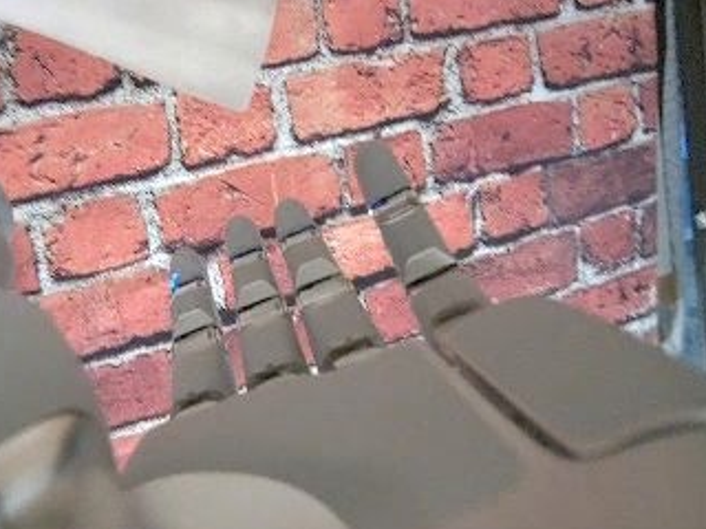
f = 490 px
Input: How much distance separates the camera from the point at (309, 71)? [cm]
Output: approximately 47.3 cm
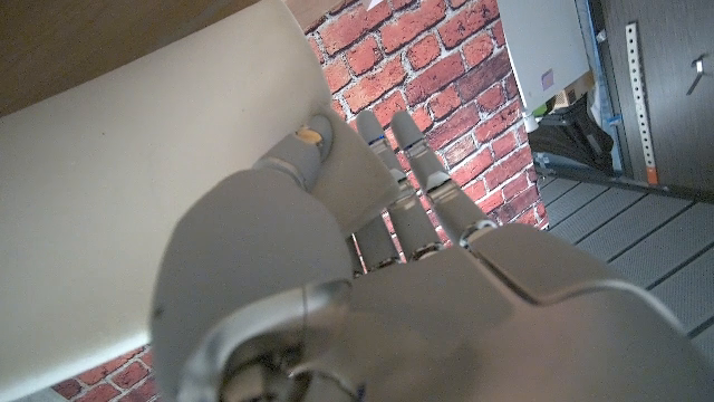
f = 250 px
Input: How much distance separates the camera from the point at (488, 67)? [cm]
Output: approximately 69.1 cm
